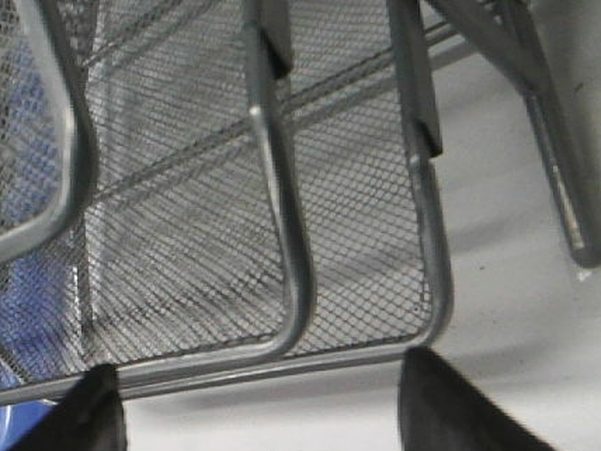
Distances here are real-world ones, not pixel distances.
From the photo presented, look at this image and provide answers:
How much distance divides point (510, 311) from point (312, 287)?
107mm

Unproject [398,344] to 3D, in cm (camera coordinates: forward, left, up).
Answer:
(20.4, -2.8, -3.5)

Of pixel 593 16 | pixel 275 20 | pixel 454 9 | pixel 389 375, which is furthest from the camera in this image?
pixel 389 375

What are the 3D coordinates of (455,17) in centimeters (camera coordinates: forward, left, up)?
(19.9, -4.4, 5.9)

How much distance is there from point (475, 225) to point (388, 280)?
3.9 cm

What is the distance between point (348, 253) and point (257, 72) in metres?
0.15

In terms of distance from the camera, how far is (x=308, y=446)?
0.903 ft

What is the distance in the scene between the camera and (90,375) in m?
0.10

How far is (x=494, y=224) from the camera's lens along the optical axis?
242 millimetres

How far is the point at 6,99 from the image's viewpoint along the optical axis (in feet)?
0.51

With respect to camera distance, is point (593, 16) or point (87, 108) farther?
point (593, 16)

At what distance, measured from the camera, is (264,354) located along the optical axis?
0.16 m

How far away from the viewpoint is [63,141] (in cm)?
11.4

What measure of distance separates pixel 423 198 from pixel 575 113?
3.09 inches

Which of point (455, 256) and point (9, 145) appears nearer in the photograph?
point (9, 145)

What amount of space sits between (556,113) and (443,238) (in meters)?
0.07

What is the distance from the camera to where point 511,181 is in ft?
0.79

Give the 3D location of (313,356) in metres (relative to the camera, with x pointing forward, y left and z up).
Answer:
(0.225, -0.004, -0.042)

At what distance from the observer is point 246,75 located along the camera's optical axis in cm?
14.2

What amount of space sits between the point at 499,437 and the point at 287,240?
0.07 meters

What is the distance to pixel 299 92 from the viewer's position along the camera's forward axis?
0.992 ft

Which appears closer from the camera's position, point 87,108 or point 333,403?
point 87,108

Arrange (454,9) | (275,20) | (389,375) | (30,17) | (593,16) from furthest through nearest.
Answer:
(389,375) > (593,16) > (454,9) > (275,20) > (30,17)
